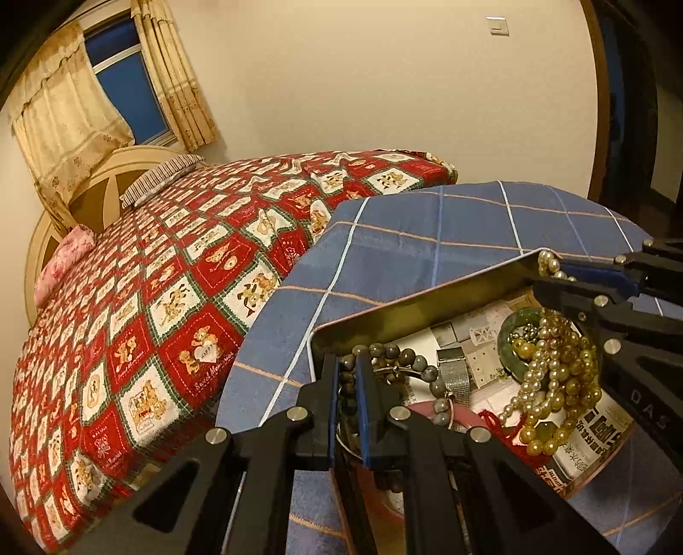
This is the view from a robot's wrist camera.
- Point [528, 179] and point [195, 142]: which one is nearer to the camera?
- point [528, 179]
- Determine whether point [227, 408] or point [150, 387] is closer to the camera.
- point [227, 408]
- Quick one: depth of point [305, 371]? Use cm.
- 19 cm
